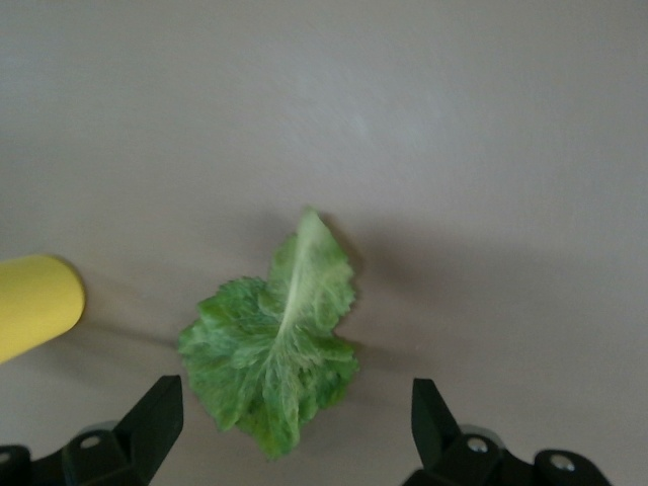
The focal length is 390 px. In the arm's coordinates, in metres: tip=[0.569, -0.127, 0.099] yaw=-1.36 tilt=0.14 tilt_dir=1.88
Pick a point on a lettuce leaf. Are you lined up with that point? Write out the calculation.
Lettuce leaf: at (264, 358)
Where the gripper would land: (326, 320)
Offset right in the image ≈ -0.042 m
Offset up in the image ≈ -0.028 m
Image right, in the arm's axes = (cos(yaw), sin(yaw)) = (cos(-1.36), sin(-1.36)) = (0.209, -0.978)
Image up, in the arm's axes = (-sin(yaw), cos(yaw)) = (0.978, 0.209)
Move = offset right * image right + offset up * image up = -0.042 * (0.209, -0.978) + (-0.028) * (0.978, 0.209) = (-0.036, 0.035) m
New position = tip + move = (0.569, -0.127) + (-0.036, 0.035) = (0.533, -0.092) m
Distance to move = sqrt((-0.036)^2 + 0.035^2) = 0.050 m
Lined up (within 0.02 m)? 0.050 >= 0.02, so no
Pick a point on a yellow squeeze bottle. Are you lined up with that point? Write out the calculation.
Yellow squeeze bottle: at (42, 289)
Where the gripper would land: (326, 320)
Offset right in the image ≈ -0.189 m
Offset up in the image ≈ 0.019 m
Image right, in the arm's axes = (cos(yaw), sin(yaw)) = (cos(-1.36), sin(-1.36)) = (0.209, -0.978)
Image up, in the arm's axes = (-sin(yaw), cos(yaw)) = (0.978, 0.209)
Move = offset right * image right + offset up * image up = -0.189 * (0.209, -0.978) + 0.019 * (0.978, 0.209) = (-0.021, 0.189) m
New position = tip + move = (0.569, -0.127) + (-0.021, 0.189) = (0.548, 0.062) m
Distance to move = sqrt((-0.021)^2 + 0.189^2) = 0.190 m
Lined up (within 0.02 m)? 0.190 >= 0.02, so no
